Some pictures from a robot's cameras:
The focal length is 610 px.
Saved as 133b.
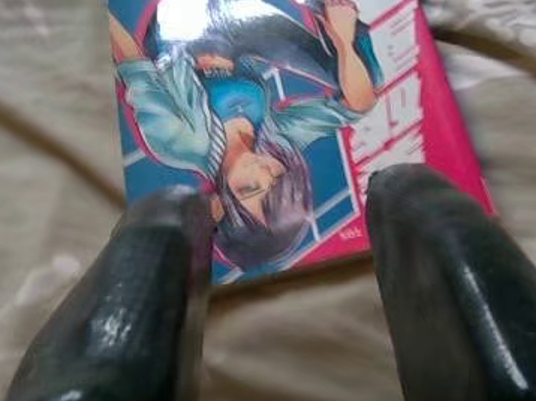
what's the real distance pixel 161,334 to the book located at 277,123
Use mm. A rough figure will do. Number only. 218
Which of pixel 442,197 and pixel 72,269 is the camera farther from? pixel 72,269
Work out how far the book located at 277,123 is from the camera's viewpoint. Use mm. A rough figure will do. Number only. 274
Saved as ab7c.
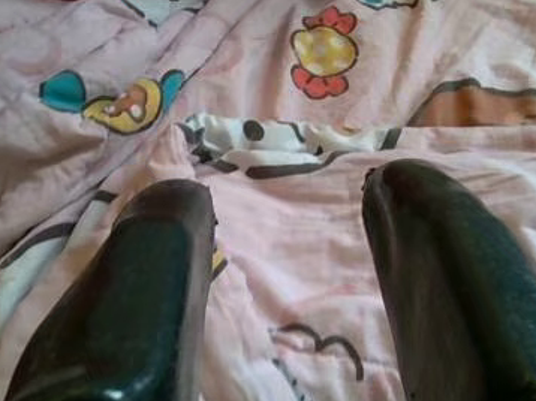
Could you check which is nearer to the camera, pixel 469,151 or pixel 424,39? pixel 469,151
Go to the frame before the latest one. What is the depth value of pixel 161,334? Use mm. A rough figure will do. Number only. 61
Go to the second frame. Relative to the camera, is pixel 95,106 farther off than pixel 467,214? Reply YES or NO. YES
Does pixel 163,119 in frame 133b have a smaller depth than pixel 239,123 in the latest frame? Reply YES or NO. YES
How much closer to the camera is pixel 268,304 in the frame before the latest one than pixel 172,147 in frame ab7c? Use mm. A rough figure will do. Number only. 196
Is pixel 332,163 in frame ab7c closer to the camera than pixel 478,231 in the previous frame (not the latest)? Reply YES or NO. NO
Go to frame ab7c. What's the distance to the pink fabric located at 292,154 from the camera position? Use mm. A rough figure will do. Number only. 491
